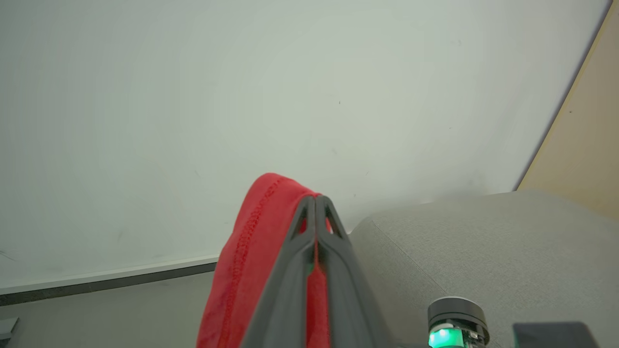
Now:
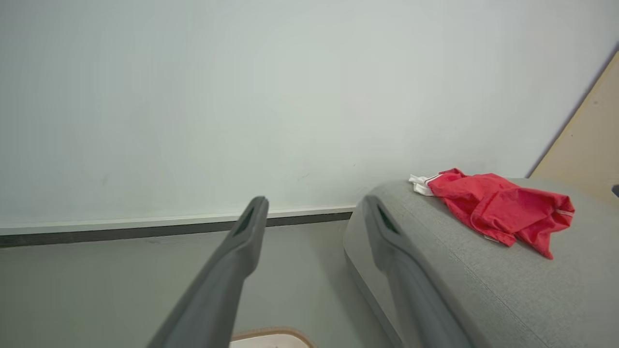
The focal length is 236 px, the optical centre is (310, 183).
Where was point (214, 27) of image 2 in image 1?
[210, 98]
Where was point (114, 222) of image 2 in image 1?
[129, 269]
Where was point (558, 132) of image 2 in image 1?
[539, 142]
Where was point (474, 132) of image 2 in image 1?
[455, 153]
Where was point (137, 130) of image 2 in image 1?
[147, 188]
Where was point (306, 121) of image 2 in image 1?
[296, 163]
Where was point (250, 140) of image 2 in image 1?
[248, 185]
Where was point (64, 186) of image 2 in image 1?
[84, 242]
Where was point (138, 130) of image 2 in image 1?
[148, 188]
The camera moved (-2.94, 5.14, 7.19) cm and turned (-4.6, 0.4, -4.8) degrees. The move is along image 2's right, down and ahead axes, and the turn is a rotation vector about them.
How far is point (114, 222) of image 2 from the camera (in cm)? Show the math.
Same point in image 1: (129, 269)
Lens distortion: too large to triangulate
Estimated depth ≈ 63.0 cm
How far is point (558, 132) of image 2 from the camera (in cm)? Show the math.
Same point in image 1: (539, 142)
Lens distortion: too large to triangulate
Estimated depth ≈ 130.7 cm
